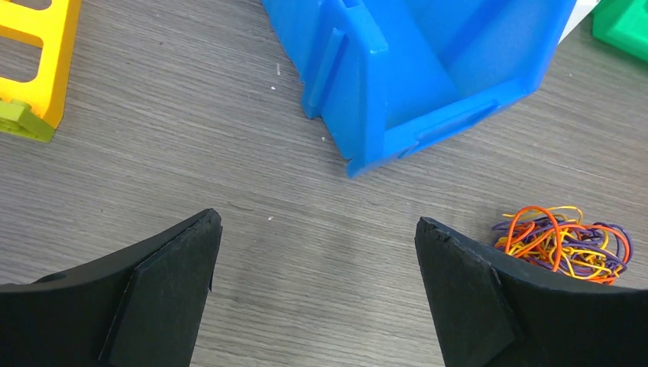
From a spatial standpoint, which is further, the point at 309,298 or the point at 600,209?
the point at 600,209

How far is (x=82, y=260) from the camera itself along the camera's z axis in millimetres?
198

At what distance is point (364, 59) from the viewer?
0.152 m

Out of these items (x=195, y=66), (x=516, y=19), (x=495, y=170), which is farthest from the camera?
(x=495, y=170)

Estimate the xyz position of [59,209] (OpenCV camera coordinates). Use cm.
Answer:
(-16.4, 1.6, 20.2)

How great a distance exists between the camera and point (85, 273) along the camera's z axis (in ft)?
0.258

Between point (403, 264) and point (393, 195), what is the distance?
5.2cm

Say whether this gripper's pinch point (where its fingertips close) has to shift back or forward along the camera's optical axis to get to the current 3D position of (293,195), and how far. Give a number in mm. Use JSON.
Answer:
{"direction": "forward", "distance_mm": 87}

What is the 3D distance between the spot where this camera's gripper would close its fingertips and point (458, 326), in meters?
0.070

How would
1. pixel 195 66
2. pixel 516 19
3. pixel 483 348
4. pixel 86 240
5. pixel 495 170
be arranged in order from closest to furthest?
pixel 483 348
pixel 86 240
pixel 516 19
pixel 195 66
pixel 495 170

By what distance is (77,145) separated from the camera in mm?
215

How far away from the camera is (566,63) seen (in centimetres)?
33.6

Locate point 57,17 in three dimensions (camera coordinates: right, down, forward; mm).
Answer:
(-179, -112, 220)

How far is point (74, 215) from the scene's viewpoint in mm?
203

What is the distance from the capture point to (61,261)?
0.195 m

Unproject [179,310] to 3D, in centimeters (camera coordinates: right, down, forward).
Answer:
(-4.7, 4.1, 10.7)

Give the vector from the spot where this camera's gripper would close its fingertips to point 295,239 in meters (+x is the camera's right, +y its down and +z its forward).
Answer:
(-0.017, 0.020, 0.078)

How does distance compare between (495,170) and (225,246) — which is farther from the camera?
(495,170)

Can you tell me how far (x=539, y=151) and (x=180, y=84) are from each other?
0.307 meters

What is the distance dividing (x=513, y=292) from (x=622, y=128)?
36.8cm

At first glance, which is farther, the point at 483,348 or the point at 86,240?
the point at 86,240

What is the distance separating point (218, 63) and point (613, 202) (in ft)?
1.197

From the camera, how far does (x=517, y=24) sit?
0.727 feet

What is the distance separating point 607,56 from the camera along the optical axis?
351 mm

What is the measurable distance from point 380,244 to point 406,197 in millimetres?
43

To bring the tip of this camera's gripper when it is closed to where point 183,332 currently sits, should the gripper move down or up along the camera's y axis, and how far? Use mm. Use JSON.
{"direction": "down", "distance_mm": 31}

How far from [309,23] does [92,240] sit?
18.7 cm
